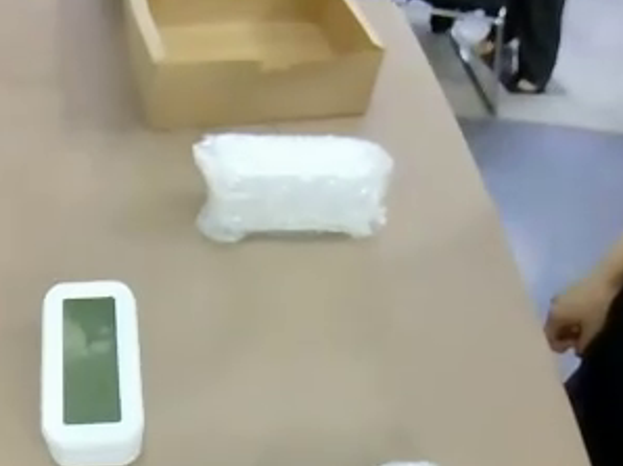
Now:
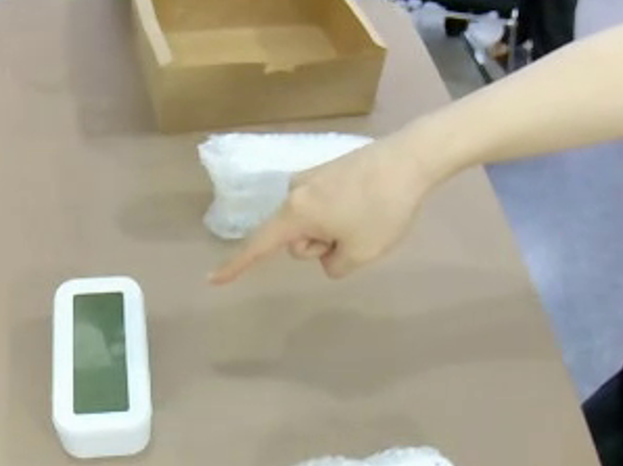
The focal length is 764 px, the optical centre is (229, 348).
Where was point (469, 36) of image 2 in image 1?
[454, 33]
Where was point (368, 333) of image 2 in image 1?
[364, 342]
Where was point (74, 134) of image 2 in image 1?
[63, 131]
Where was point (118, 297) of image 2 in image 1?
[109, 302]
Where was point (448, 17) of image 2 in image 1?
[434, 14]
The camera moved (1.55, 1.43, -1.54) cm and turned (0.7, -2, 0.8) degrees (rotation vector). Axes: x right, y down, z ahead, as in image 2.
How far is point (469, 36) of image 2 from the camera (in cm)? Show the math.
Same point in image 1: (454, 33)
Lens distortion: too large to triangulate
Depth by eye: about 252.5 cm
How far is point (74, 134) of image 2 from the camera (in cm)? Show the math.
Same point in image 1: (63, 131)
Lens distortion: too large to triangulate
Depth by eye: about 76.1 cm
